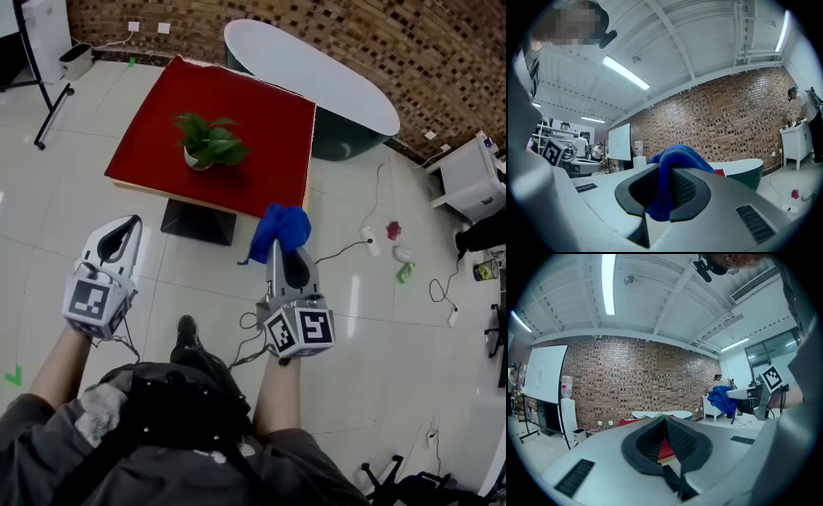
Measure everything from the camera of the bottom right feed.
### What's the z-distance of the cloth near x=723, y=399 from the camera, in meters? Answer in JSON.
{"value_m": 0.240}

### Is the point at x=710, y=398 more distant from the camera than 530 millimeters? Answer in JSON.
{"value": false}

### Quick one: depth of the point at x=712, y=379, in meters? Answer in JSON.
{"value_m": 3.365}

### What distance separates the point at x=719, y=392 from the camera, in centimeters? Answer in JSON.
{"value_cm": 25.3}

